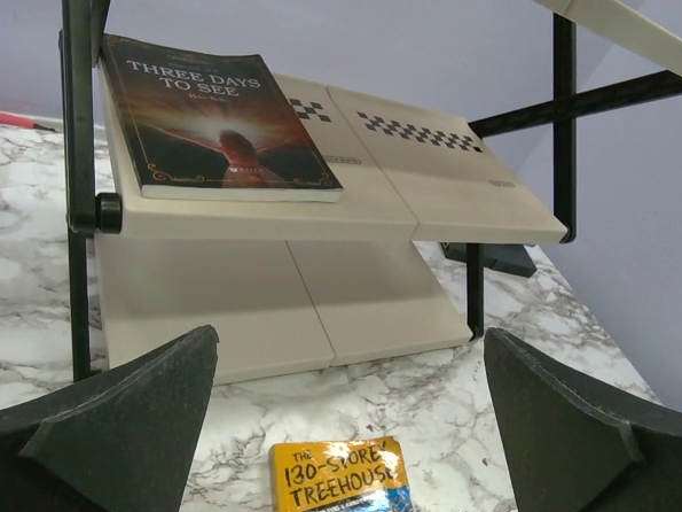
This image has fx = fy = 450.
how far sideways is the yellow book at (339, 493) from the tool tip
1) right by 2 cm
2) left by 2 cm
2) left by 2 cm
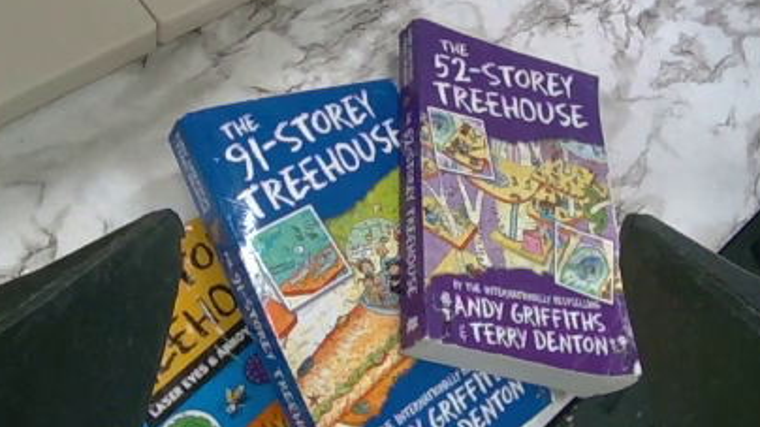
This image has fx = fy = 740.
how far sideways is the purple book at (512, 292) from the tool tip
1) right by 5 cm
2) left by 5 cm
1) right by 5 cm
